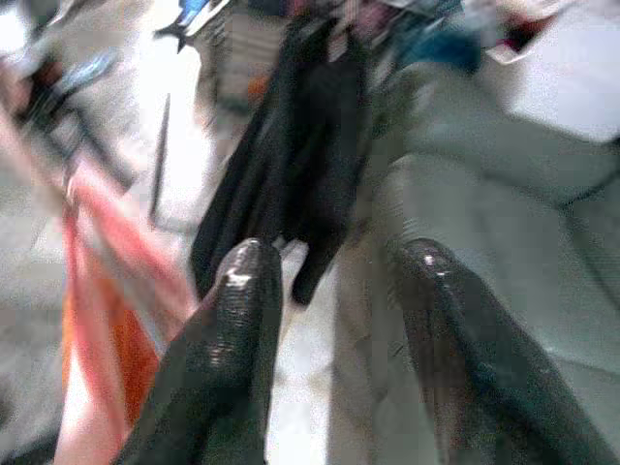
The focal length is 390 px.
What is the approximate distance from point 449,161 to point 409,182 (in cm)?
14.3

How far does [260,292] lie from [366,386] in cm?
91.2

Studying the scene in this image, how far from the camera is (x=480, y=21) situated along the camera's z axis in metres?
1.085

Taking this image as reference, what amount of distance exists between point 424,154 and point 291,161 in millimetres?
586

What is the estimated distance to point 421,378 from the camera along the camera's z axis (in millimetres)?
81

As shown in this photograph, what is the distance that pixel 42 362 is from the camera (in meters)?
0.860

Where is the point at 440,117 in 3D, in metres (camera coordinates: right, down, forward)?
(0.305, -0.264, 0.923)

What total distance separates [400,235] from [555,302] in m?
0.337

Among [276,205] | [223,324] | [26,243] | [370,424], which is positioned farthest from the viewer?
[26,243]

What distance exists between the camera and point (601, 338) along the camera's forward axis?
773 millimetres

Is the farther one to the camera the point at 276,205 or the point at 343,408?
the point at 343,408

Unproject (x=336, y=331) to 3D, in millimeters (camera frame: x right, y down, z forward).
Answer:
(67, 275, 1045)

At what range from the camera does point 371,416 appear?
780 millimetres

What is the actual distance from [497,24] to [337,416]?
111.1 cm

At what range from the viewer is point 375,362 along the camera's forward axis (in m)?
0.799

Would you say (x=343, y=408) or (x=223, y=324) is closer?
(x=223, y=324)

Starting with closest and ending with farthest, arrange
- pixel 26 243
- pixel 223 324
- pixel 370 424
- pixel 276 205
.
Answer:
pixel 223 324 → pixel 276 205 → pixel 370 424 → pixel 26 243

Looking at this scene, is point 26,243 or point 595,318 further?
point 26,243

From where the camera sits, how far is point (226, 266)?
3.11 inches

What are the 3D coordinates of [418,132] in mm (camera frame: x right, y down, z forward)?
(259, -233, 941)

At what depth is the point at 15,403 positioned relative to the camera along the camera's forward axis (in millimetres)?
818

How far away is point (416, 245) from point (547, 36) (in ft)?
3.243

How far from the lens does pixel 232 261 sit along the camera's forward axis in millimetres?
80
